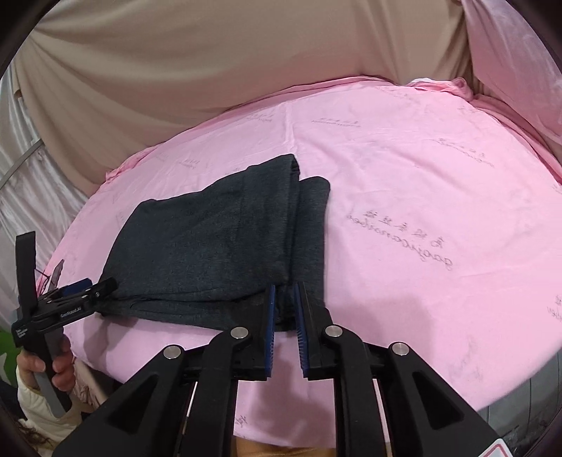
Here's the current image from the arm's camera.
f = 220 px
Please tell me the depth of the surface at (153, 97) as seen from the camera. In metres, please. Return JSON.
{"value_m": 0.489}
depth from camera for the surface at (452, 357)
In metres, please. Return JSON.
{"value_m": 0.121}
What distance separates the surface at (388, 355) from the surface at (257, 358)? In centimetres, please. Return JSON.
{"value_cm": 4.8}
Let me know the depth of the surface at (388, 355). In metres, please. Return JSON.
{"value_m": 0.064}
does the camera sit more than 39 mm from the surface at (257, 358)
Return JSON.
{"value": true}
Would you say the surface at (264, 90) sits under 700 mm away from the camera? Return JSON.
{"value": true}
